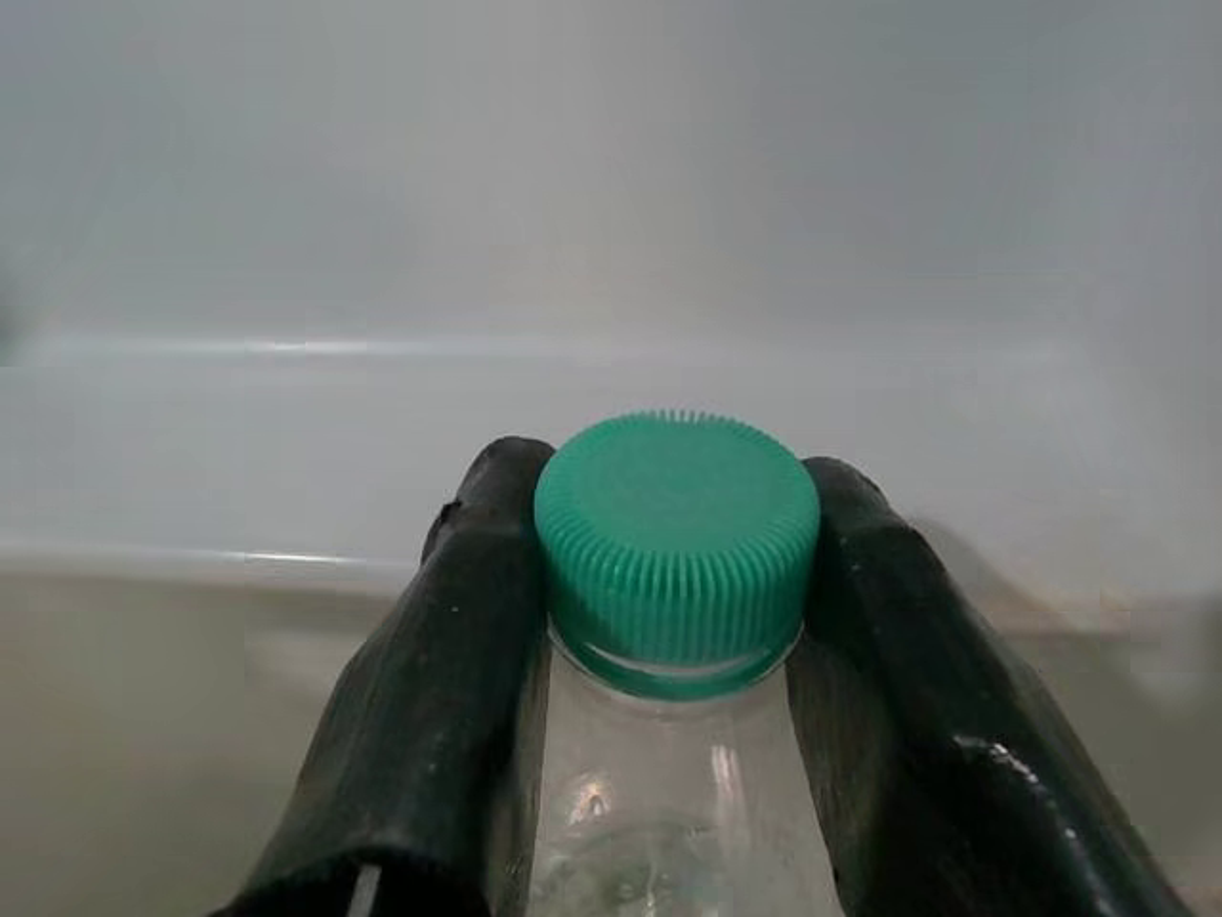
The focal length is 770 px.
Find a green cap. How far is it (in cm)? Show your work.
Position in the image: (676, 516)
Endpoints: (547, 554), (810, 554)
Size in the image = 810 - 547 = 263 px
Real size ≈ 2.7 cm
Distance = focal length * real size / size in the image = 770 * 2.7 / 263 = 7.9 cm
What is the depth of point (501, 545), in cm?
7.2
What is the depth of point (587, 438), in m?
0.088
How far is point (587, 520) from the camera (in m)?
0.077
